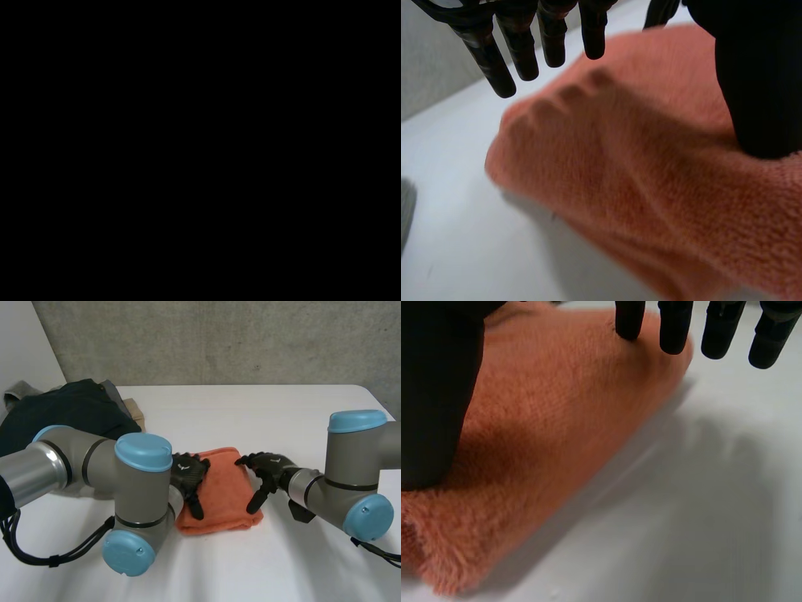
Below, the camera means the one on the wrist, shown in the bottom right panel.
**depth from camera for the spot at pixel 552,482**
6 inches

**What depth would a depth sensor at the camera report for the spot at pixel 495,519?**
5 inches

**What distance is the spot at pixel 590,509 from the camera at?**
6 inches

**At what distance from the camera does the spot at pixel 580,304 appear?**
19 inches

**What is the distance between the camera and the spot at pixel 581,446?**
6 inches

